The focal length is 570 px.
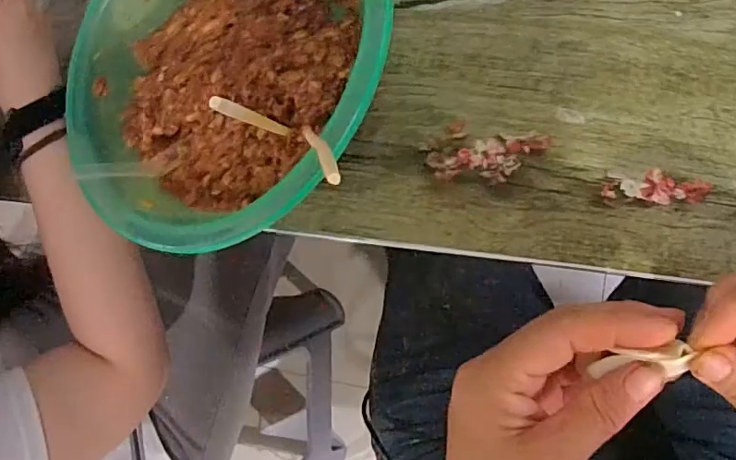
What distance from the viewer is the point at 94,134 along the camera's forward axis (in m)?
0.354

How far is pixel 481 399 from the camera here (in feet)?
0.671

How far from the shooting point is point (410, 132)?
34.3 centimetres

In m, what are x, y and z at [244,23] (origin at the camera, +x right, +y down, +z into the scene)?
(-0.087, -0.135, 0.354)

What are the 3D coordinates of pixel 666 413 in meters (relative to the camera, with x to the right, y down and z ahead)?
(0.213, 0.134, 0.355)

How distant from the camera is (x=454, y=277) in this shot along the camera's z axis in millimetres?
528

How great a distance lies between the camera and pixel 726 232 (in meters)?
0.277

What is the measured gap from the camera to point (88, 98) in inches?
13.86

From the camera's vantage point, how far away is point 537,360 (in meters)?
0.201

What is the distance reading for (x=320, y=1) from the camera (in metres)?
0.359

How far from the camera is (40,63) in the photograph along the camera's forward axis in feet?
1.312
